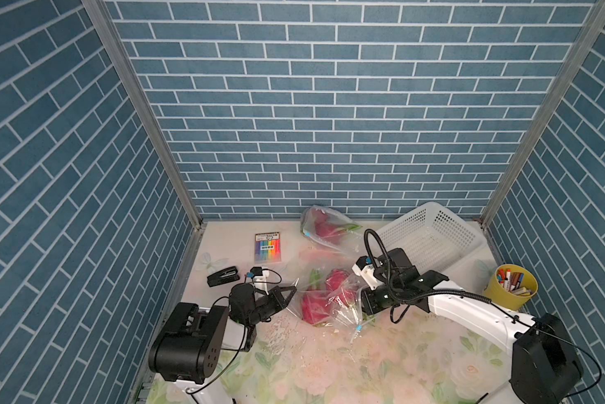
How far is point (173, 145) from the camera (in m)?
1.008
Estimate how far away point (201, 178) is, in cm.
111.1
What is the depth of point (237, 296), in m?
0.751
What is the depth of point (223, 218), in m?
1.269
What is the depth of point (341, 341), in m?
0.913
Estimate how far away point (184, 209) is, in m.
1.188
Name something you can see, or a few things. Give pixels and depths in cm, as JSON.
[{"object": "black stapler", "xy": [229, 275], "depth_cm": 104.1}]
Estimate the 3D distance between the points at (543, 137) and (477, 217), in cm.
39.5
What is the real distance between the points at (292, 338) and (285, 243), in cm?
38.0
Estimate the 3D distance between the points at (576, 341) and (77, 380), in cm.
123.8
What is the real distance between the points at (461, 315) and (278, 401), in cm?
54.0
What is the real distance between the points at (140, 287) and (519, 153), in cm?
128.3
